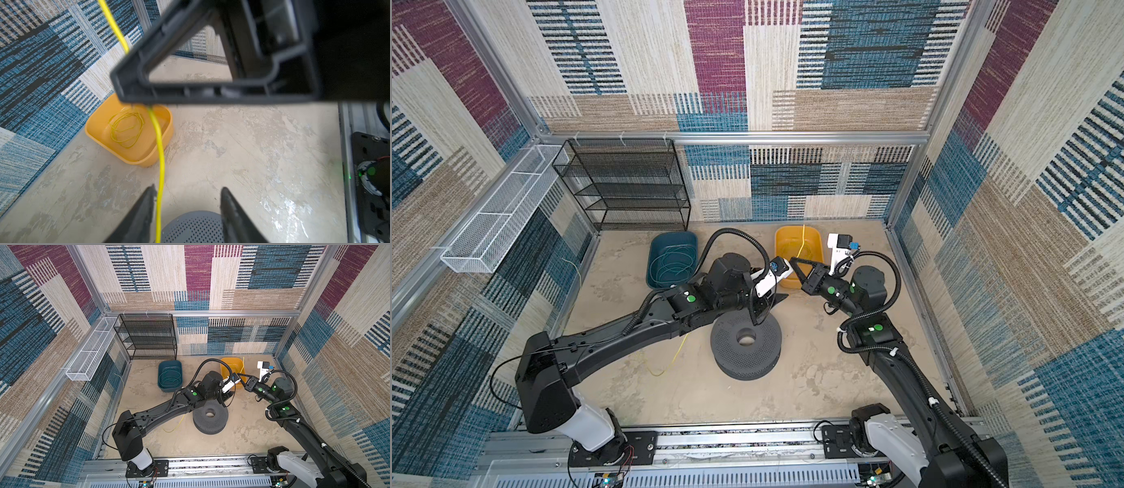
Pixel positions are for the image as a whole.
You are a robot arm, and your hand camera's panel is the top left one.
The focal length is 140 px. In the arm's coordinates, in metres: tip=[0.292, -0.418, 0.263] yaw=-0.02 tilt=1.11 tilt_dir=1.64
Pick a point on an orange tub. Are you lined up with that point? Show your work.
Orange tub: pixel (167, 134)
Going straight down, the gripper lands at: (205, 213)
Offset right in the image ≈ -0.082 m
Offset up in the image ≈ 0.162 m
Image right, in the arm's axes = (cos(yaw), sin(yaw)) = (cos(-0.02), sin(-0.02)) = (1.000, -0.020)
Image up, in the arm's axes = (-sin(yaw), cos(yaw)) = (0.020, 1.000)
Move = offset right × image right + offset up × image up = -0.082 × (1.000, -0.020) + 0.162 × (0.020, 1.000) = (-0.079, 0.164) m
Goal = tip + move = (0.292, -0.418) + (-0.079, 0.164) = (0.213, -0.254) m
Length of the move = √((-0.079)² + 0.164²) = 0.182 m
Lined up (within 0.02 m)? 0.182 ≥ 0.02, so no
